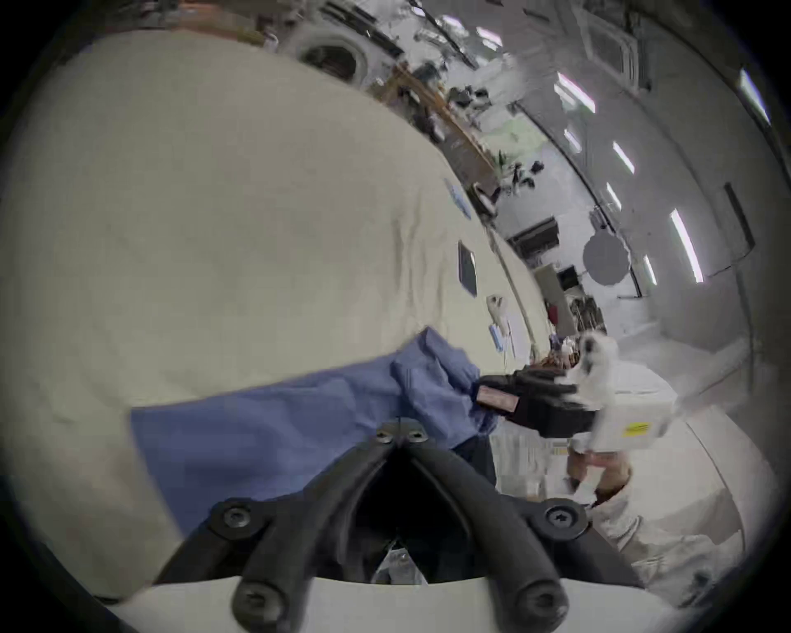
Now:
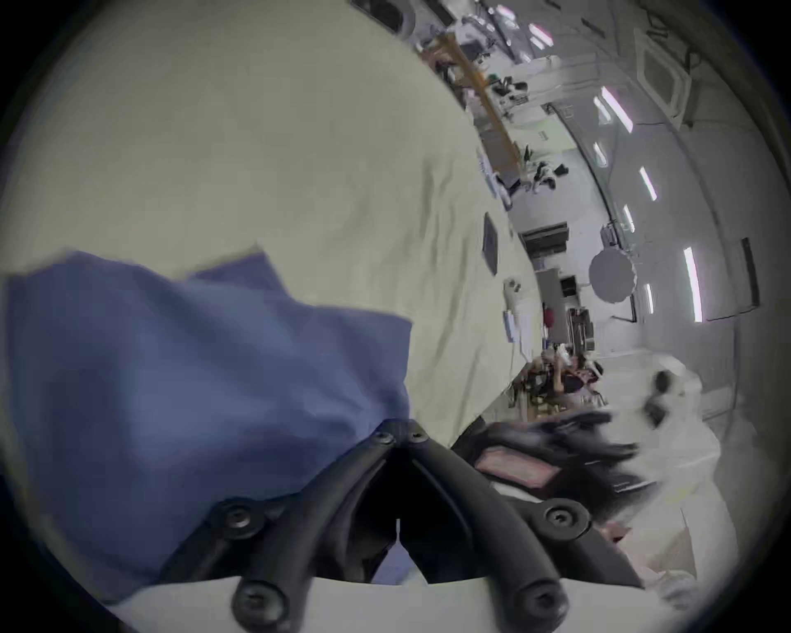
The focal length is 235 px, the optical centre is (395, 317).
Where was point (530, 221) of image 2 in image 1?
[517, 223]
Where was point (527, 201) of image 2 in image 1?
[510, 204]
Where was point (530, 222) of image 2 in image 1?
[518, 224]
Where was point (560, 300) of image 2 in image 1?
[560, 294]
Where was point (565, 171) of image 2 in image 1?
[540, 167]
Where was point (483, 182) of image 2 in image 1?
[453, 208]
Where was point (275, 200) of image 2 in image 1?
[288, 290]
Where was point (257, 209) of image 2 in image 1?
[279, 300]
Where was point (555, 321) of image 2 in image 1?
[559, 316]
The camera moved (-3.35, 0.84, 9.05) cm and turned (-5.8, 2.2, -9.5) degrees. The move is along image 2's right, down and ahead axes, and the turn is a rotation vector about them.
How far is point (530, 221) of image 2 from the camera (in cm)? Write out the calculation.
In image 1: (517, 223)
Lens distortion: too large to triangulate
Depth ≈ 413.6 cm
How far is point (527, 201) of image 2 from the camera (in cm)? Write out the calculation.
In image 1: (510, 204)
Lens distortion: too large to triangulate
Depth ≈ 404.7 cm
